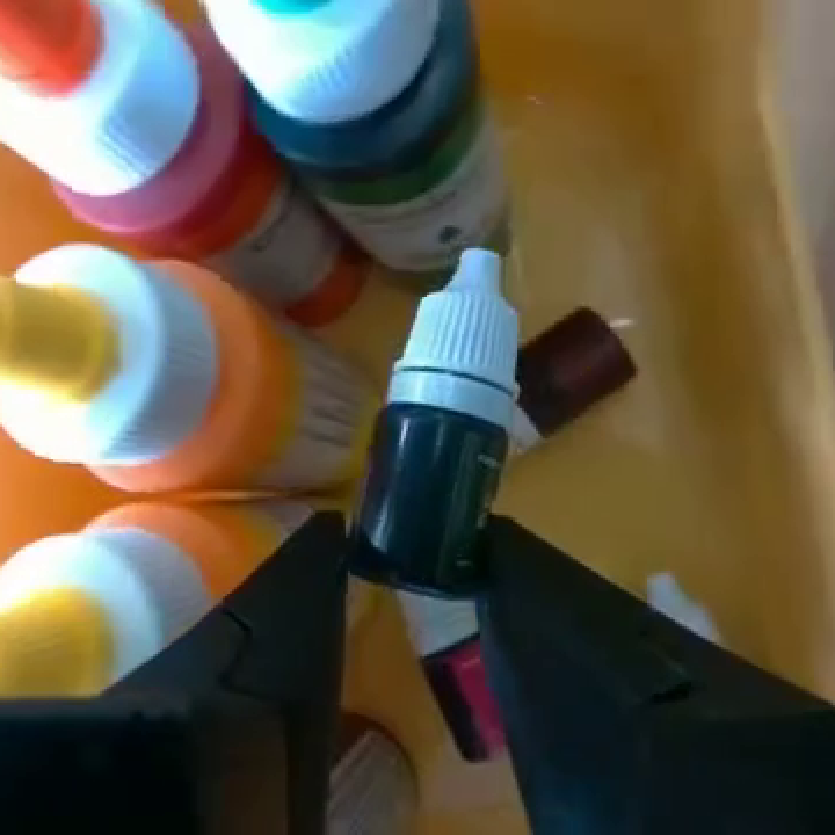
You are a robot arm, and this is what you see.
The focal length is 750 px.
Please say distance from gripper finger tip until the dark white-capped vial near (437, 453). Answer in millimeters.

23mm.

